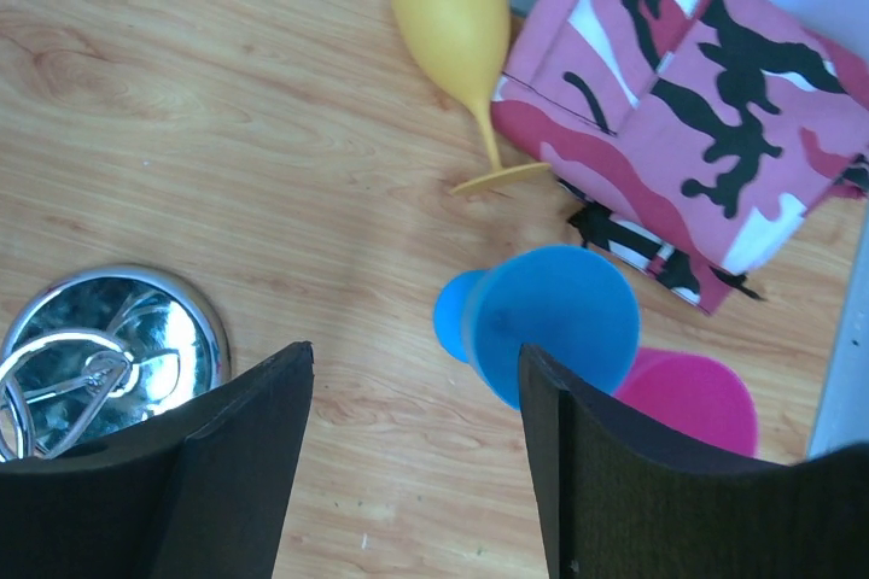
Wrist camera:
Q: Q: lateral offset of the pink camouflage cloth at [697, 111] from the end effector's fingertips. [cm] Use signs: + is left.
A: -19
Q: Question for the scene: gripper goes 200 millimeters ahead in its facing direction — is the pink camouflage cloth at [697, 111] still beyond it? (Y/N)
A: Y
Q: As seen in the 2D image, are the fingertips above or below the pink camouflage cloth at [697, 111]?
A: below
